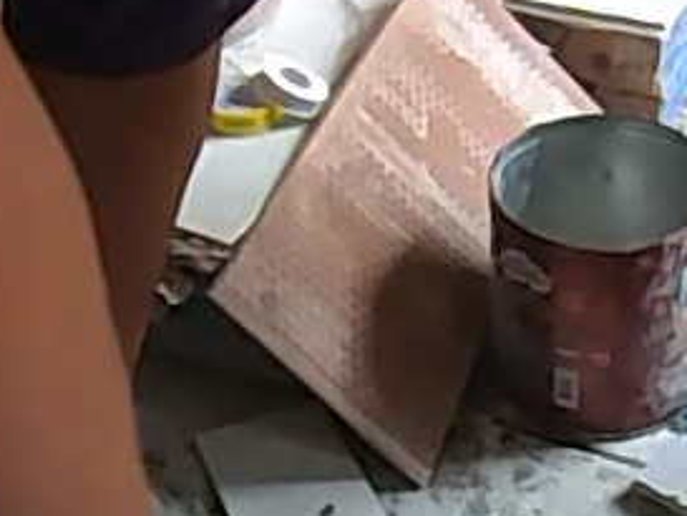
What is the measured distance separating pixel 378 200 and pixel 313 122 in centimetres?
7.0

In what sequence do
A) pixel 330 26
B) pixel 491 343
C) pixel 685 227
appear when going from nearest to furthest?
1. pixel 685 227
2. pixel 491 343
3. pixel 330 26

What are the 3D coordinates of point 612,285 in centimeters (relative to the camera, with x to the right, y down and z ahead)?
(16.5, 1.7, 87.6)

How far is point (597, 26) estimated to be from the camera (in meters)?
1.195

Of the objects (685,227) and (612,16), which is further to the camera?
(612,16)

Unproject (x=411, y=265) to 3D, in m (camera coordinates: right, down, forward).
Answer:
(0.047, 0.005, 0.980)

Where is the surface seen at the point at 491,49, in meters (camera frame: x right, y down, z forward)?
(0.115, -0.162, 1.103)

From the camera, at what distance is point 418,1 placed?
1.084 metres

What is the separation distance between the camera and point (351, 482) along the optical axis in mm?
919

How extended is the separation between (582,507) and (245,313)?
246 millimetres

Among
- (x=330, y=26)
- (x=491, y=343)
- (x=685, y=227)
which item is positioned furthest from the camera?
(x=330, y=26)

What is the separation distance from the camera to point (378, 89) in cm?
101.9

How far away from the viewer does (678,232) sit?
86.6 centimetres

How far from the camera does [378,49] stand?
3.404 ft

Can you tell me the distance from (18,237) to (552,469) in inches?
25.67

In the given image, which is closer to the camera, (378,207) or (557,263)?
(557,263)

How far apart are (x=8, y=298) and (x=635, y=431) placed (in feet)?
2.257

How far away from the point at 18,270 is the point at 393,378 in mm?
618

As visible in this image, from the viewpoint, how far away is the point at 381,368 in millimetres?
936

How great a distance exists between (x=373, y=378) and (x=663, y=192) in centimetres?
22.3

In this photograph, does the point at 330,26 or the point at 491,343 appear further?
the point at 330,26

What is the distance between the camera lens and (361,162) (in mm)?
989

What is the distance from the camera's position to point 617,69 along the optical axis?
1.188 meters
